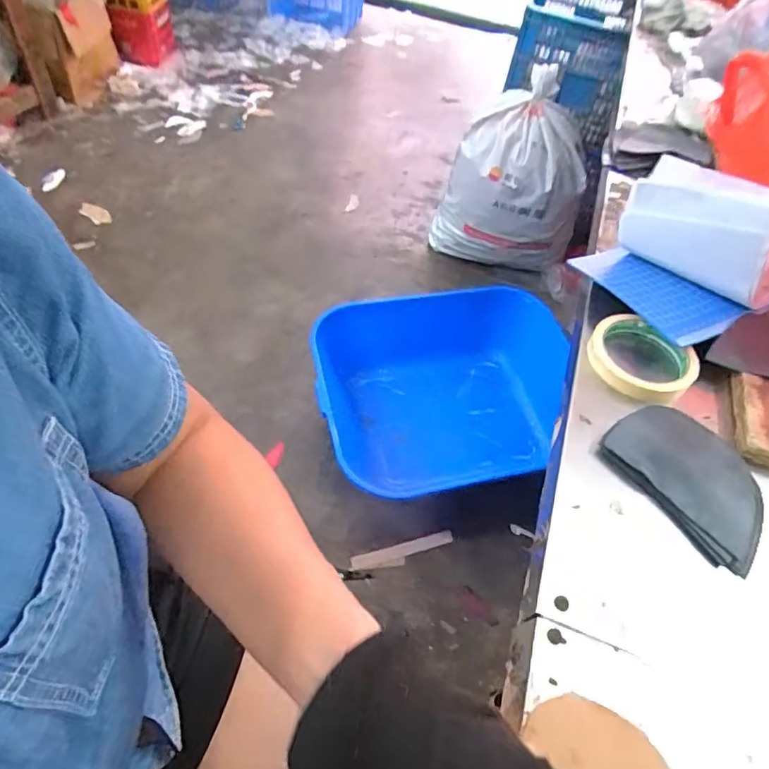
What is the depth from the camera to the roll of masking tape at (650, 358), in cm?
48.4
